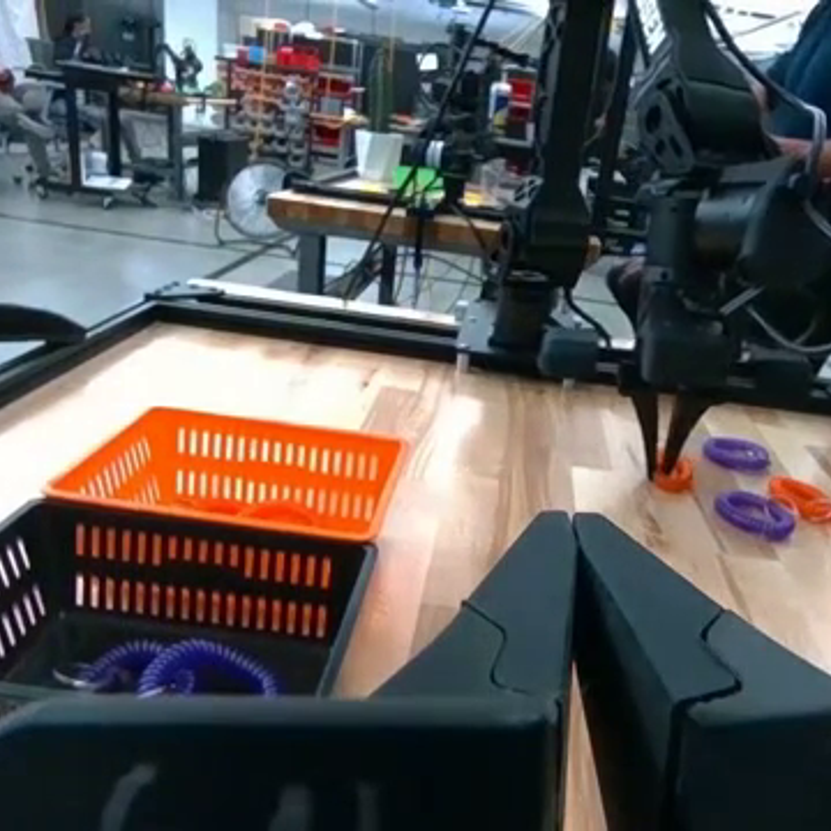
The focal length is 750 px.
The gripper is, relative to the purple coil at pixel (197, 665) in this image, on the right.
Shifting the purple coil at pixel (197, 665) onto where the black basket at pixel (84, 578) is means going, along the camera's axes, 68 millimetres left, 28 millimetres up and 37 millimetres forward.
